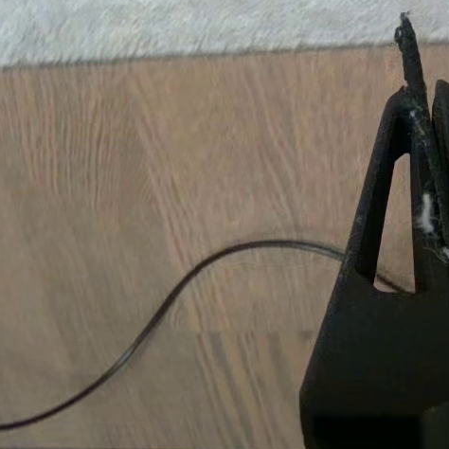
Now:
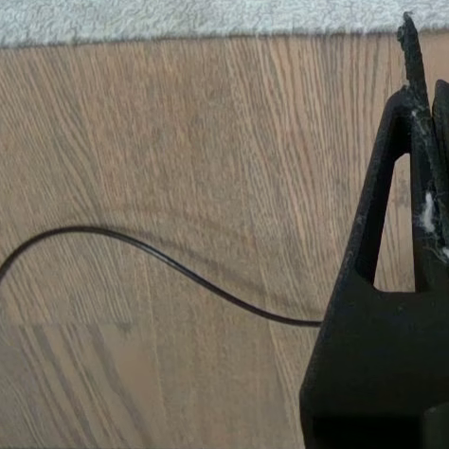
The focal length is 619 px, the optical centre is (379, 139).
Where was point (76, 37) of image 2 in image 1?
[302, 43]
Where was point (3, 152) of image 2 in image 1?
[206, 160]
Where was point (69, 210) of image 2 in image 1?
[266, 218]
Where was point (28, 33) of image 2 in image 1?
[254, 40]
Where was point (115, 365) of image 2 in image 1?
[289, 373]
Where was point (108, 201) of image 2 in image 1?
[307, 208]
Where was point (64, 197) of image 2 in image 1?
[263, 205]
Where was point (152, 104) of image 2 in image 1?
[367, 111]
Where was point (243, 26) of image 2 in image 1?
out of view
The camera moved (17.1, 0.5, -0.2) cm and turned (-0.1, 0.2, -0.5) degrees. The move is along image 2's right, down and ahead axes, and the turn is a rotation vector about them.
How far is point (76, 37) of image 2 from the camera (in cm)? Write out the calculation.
Same point in image 1: (302, 43)
Lens distortion: small
With the camera's turn undone = (302, 43) rotated by (0.1, -0.2, 0.5) degrees = (301, 41)
Disparity in x = 301 - 76 = 225 px
Pixels from centre = 301 - 379 = -78 px
Depth = (focal length * move right - pixels from centre * move ahead) / disparity = (619 * 17.1 - (-78) * (-0.2)) / 225 = (10584.9 - 15.6) / 225 = 10569.3 / 225 = 47.0 cm
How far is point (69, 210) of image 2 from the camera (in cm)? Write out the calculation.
Same point in image 1: (266, 218)
Lens distortion: small
With the camera's turn undone = (266, 218) rotated by (0.1, -0.2, 0.5) degrees = (263, 216)
Disparity in x = 263 - 69 = 194 px
Pixels from centre = 263 - 379 = -116 px
Depth = (focal length * move right - pixels from centre * move ahead) / disparity = (619 * 17.1 - (-116) * (-0.2)) / 194 = (10584.9 - 23.2) / 194 = 10561.7 / 194 = 54.4 cm
